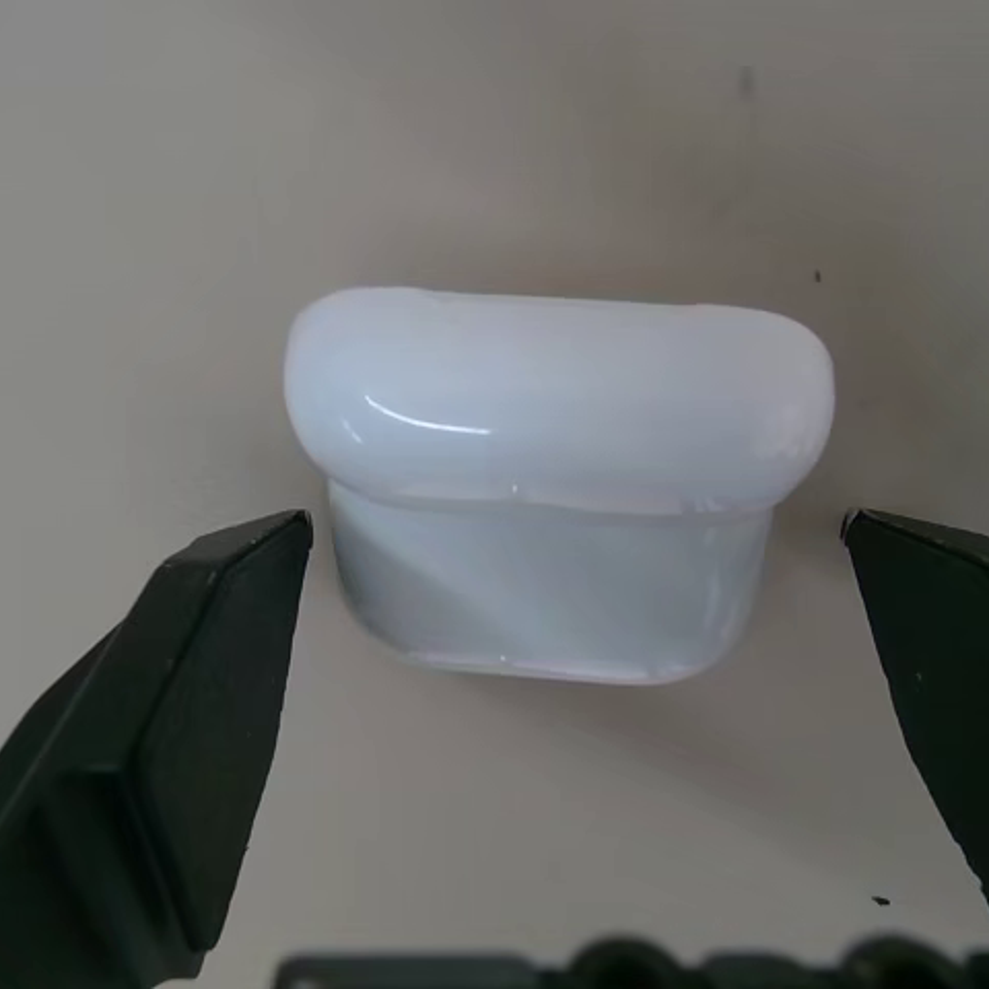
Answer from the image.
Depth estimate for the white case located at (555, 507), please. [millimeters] The depth is 78 mm.
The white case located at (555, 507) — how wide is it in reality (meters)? Around 0.044 m across.
